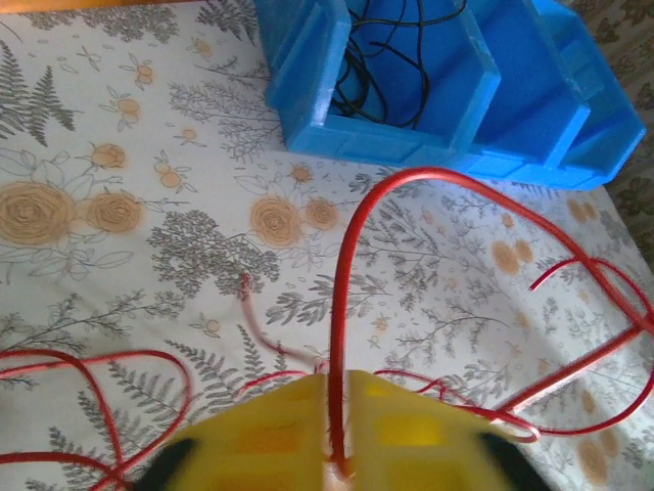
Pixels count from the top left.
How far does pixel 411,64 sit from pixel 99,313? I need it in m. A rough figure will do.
Around 0.34m, point to point.
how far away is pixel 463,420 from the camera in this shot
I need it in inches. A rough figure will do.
Pixel 463,420 sits about 3in away.
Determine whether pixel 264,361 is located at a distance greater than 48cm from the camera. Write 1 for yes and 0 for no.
0
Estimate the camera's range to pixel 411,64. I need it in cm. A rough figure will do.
38cm from the camera.
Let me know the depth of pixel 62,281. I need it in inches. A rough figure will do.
It's about 8in away.
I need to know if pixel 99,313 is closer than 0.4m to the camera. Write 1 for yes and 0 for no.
1
